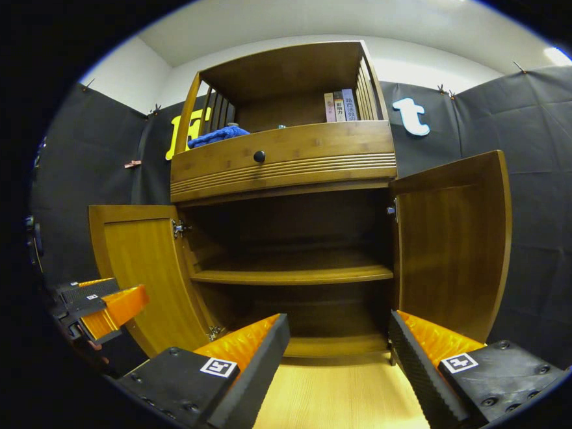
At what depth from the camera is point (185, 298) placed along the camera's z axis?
488 mm

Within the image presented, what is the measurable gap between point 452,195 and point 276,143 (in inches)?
14.17

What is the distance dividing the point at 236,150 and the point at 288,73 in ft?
1.515

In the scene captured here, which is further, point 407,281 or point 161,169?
point 161,169

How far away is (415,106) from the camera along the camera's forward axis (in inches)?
32.10

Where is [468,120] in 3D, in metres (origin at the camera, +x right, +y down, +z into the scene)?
(0.942, -0.620, 0.687)

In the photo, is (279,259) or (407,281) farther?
(279,259)

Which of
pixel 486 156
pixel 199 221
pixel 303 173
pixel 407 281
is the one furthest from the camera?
pixel 199 221

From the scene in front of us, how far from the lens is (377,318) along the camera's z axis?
23.38 inches

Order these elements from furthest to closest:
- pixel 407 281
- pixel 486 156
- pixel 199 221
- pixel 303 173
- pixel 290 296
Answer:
pixel 290 296 > pixel 199 221 > pixel 303 173 > pixel 407 281 > pixel 486 156

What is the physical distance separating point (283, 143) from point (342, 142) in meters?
0.127

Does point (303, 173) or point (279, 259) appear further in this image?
point (279, 259)

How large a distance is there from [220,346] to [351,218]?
2.406 feet

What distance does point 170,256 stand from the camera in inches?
18.66

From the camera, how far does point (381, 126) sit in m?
0.377

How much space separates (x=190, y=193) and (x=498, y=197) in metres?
0.564

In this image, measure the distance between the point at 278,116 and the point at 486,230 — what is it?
0.862m

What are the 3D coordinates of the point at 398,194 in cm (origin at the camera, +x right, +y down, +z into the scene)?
(20.7, -4.6, 34.3)

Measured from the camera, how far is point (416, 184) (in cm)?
26.7

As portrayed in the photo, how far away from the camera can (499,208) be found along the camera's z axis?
0.104 meters

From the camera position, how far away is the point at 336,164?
0.399 m

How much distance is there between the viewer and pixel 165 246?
46.1 cm

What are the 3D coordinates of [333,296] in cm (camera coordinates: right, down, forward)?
(18.7, 38.9, 79.0)
